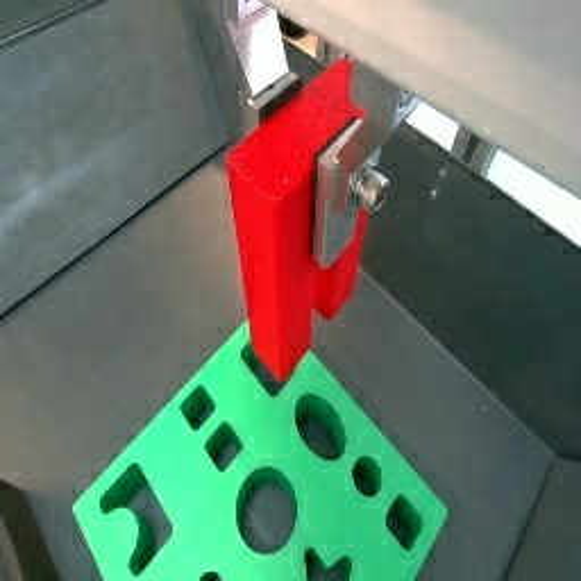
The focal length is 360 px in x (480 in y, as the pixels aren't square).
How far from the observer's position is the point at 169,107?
0.519 meters

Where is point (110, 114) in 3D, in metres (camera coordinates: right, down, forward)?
(-0.235, -0.179, 0.475)

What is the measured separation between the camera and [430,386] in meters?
0.400

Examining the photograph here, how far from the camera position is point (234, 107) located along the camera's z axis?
1.749 ft

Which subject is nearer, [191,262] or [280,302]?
[280,302]

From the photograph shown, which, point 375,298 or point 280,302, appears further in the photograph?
point 375,298

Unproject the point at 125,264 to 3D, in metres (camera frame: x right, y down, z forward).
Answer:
(-0.211, -0.026, 0.471)

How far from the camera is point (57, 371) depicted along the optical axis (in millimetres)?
403

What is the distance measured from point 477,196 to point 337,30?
30.3cm

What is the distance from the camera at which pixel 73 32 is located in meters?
0.441

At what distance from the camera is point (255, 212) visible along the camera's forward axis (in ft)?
0.400

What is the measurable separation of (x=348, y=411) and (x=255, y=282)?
219 millimetres

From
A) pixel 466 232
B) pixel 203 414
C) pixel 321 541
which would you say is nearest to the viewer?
pixel 321 541

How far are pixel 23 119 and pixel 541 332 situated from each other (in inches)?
23.35

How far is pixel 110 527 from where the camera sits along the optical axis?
0.291 m

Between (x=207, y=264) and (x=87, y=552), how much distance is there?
0.878 ft

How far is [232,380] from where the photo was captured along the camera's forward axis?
349 mm

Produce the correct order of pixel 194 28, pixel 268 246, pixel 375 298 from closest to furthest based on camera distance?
pixel 268 246 < pixel 375 298 < pixel 194 28

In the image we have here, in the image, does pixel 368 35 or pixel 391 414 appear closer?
pixel 368 35

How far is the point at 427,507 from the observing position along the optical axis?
30.0 cm

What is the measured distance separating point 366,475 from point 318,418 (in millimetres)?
62

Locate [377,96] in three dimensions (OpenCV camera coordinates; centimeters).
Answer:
(2.7, -4.2, 10.1)

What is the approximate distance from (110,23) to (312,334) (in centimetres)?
40.5
